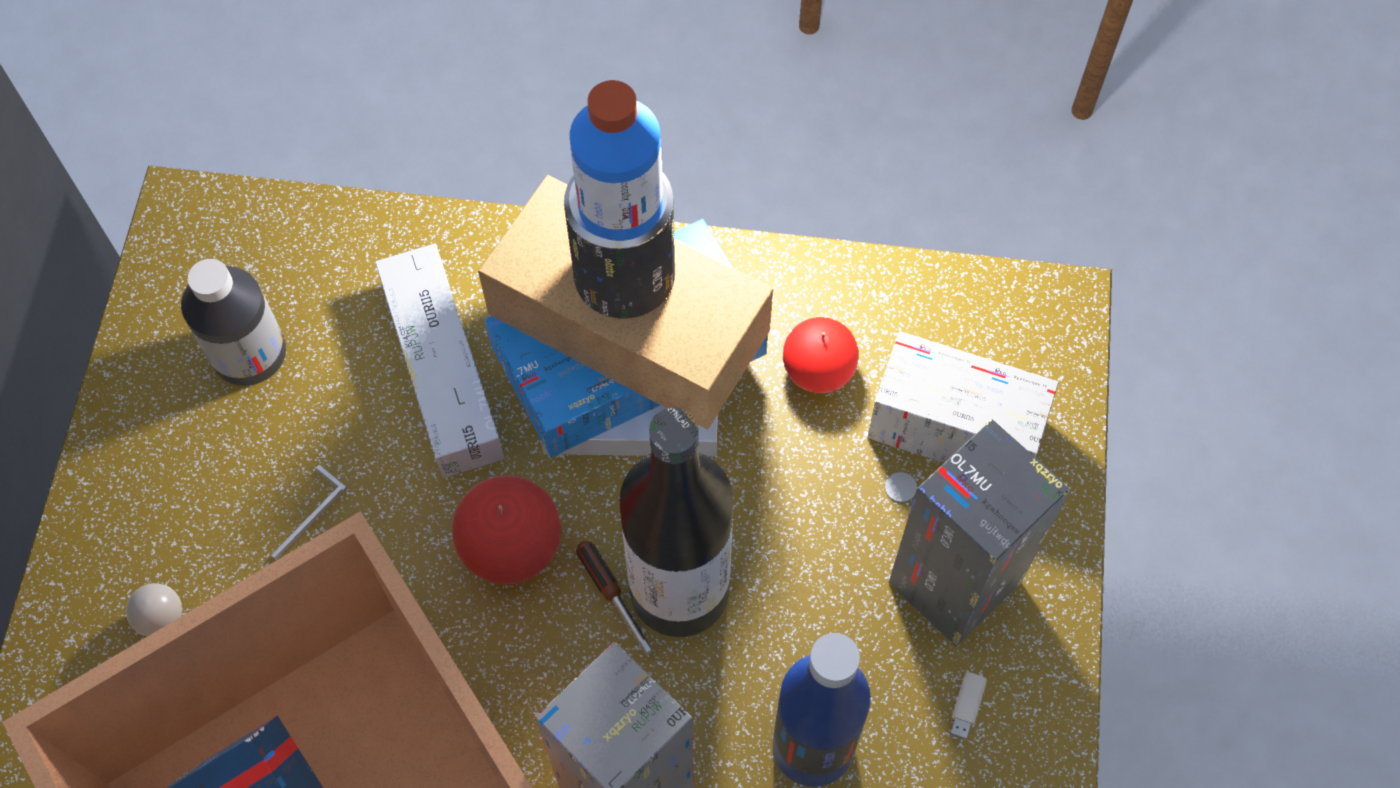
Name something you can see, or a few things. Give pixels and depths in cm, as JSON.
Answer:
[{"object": "bottle", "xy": [821, 712], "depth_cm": 110.4}]

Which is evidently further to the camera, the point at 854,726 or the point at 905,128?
the point at 905,128

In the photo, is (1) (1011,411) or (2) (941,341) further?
(2) (941,341)

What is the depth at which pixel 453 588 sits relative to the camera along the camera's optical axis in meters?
1.31

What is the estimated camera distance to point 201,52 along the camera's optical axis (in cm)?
230.4

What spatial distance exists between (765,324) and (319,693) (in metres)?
0.43

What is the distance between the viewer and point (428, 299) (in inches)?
54.06

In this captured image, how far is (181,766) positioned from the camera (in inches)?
49.41

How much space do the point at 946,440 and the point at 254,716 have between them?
55.8cm

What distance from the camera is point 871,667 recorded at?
1289mm

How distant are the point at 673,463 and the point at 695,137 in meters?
1.25

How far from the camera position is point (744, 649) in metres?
1.29

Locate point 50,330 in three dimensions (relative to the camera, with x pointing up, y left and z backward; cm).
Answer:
(5.6, 57.6, -152.9)

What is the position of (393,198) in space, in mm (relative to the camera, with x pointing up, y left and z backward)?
(166, 260, -1462)

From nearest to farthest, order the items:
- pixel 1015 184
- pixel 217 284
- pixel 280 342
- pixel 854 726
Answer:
pixel 854 726 < pixel 217 284 < pixel 280 342 < pixel 1015 184

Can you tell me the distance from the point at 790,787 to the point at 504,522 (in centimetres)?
28.3

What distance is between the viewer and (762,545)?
1.33m

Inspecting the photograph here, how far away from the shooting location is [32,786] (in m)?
1.25
